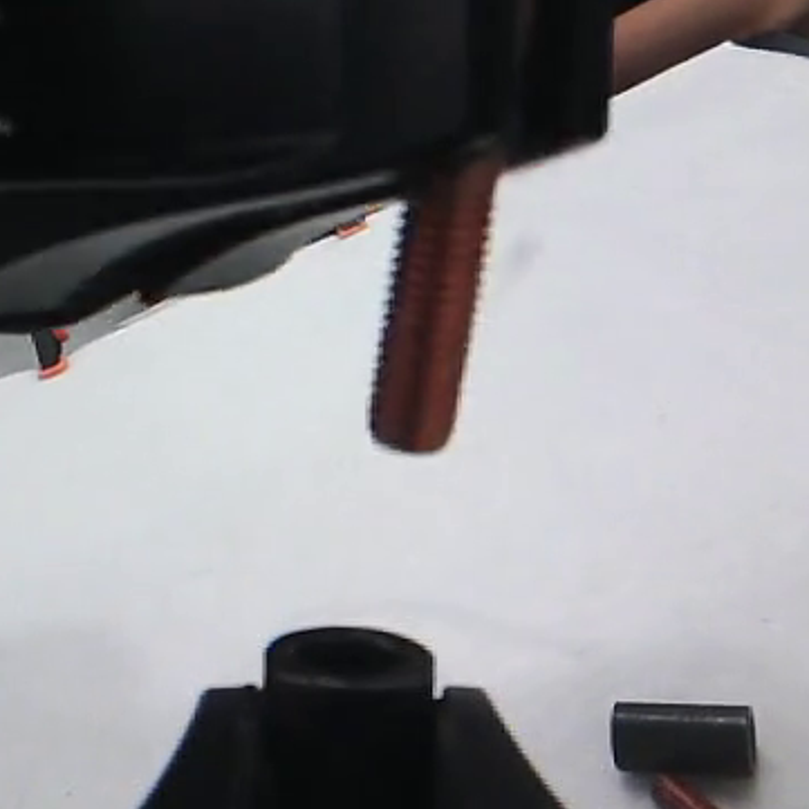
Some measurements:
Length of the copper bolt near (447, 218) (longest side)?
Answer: 1.0 inches
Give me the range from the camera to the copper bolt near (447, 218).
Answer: 3.9 inches
